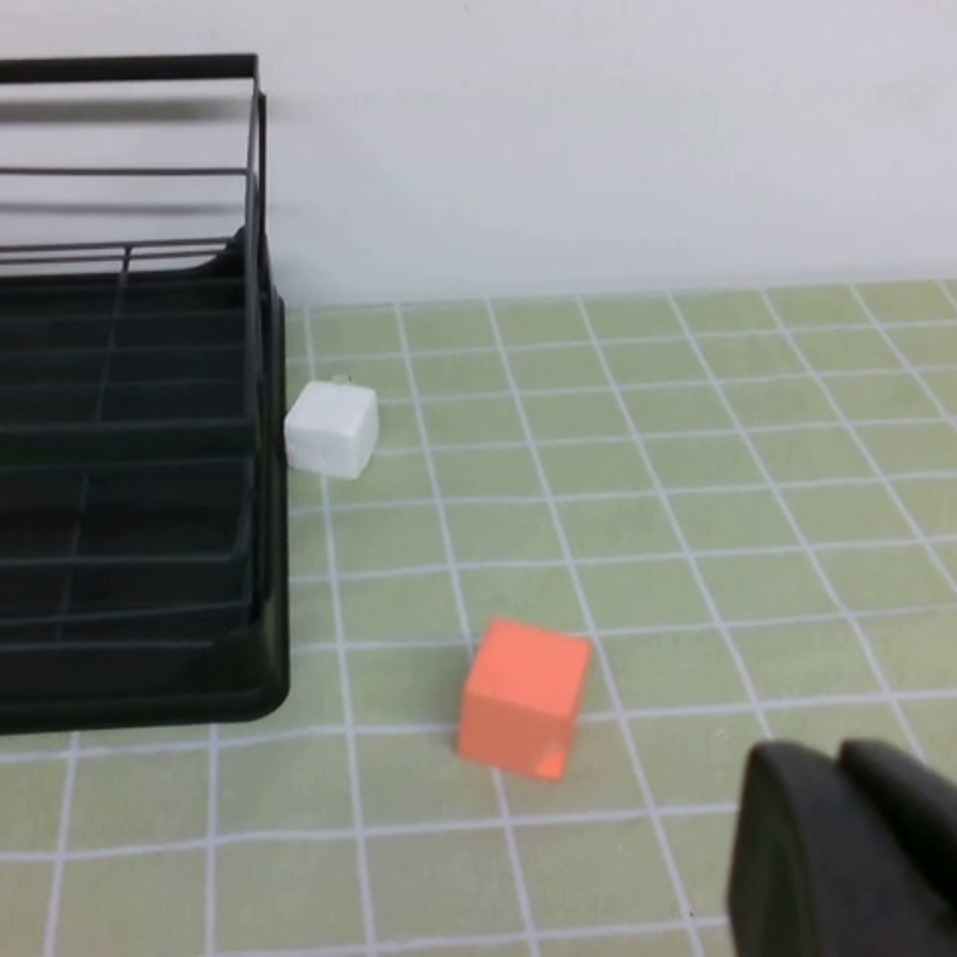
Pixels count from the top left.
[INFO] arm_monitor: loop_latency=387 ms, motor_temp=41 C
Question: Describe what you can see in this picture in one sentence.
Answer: A black wire rack, an orange cube and a white cube sit on a green surface with a white grid in front of a white wall, with a dark gripper at the lower right.

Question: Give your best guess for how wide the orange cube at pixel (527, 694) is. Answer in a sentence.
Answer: A grasp on the orange cube at pixel (527, 694) requires a jaw opening of about 36 millimeters.

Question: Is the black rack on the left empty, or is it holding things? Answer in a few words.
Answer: It looks empty.

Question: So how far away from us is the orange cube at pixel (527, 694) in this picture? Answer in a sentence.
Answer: The orange cube at pixel (527, 694) sits 385 millimeters from the camera.

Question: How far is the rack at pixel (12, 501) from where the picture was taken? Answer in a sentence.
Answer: In camera coordinates, the rack at pixel (12, 501) has a depth of 477 millimeters.

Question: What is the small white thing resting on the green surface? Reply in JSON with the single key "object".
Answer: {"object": "cube"}

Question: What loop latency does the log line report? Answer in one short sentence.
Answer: The loop latency is 387 ms.

